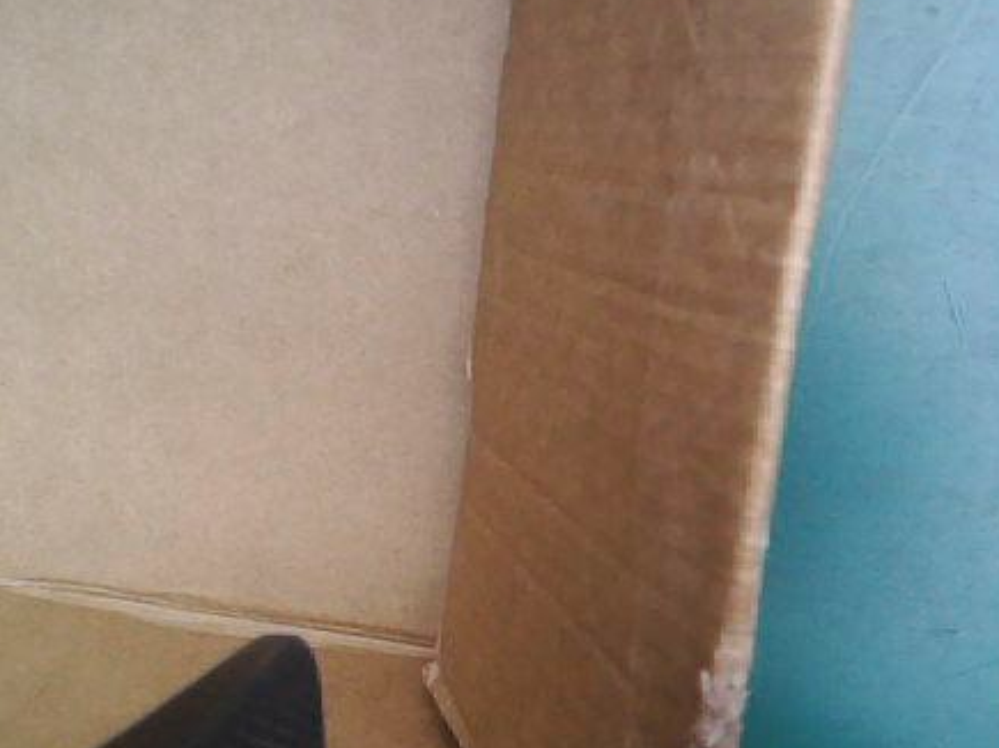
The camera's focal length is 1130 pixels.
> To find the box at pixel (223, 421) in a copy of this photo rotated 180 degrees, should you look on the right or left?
right
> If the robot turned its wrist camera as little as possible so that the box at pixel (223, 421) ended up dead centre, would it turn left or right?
left
